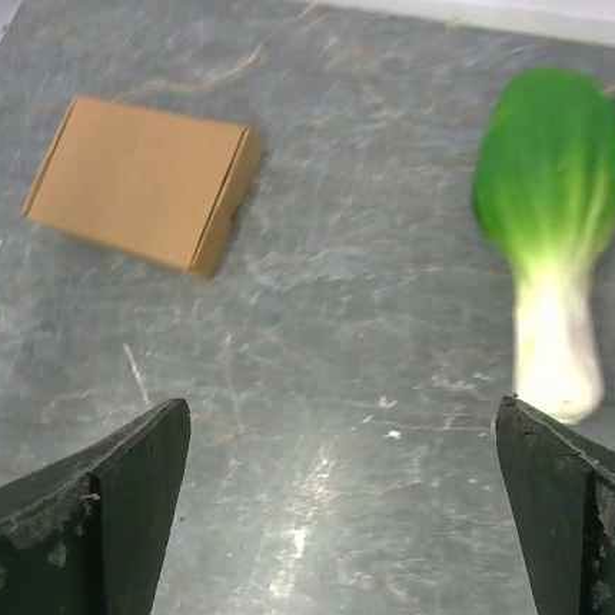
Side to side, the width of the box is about one hundred thirty-one millimetres.
